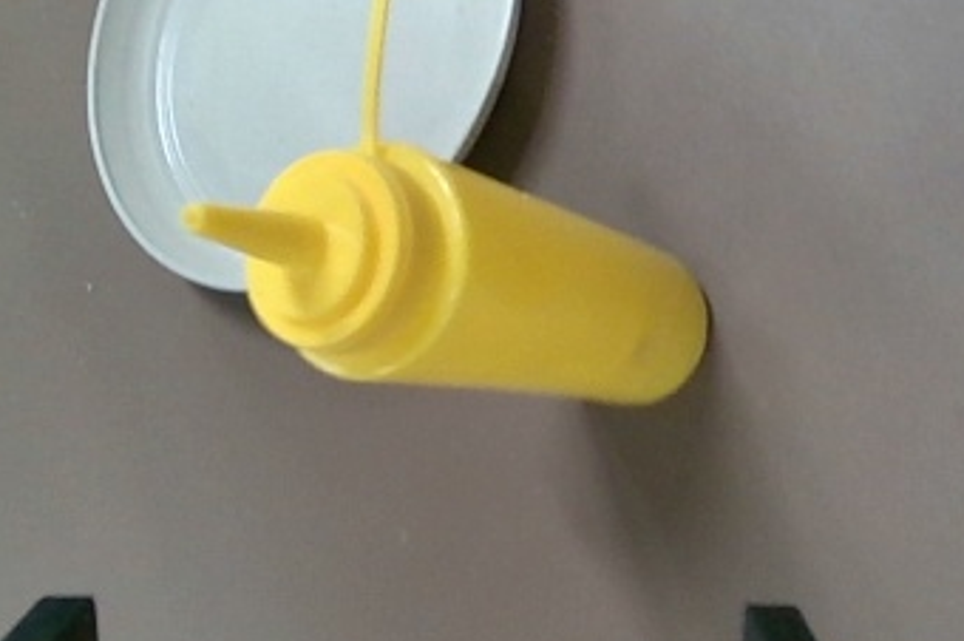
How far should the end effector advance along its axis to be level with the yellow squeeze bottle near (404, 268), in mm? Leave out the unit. 40
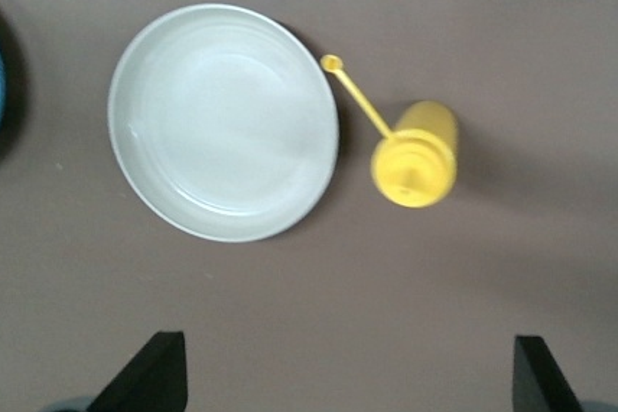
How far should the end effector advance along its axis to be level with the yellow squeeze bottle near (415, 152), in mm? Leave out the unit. 156
